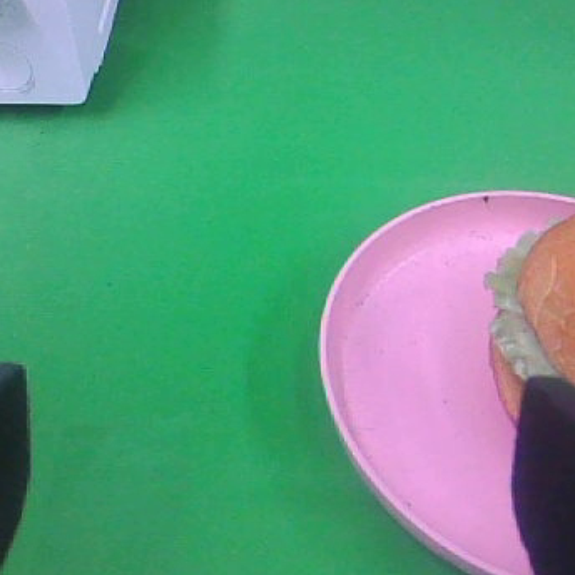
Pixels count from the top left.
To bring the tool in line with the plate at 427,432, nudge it right.
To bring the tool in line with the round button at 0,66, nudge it left.
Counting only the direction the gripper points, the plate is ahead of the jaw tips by 22.1 cm.
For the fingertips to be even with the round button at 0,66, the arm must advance 39.4 cm.
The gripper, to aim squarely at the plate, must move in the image down.
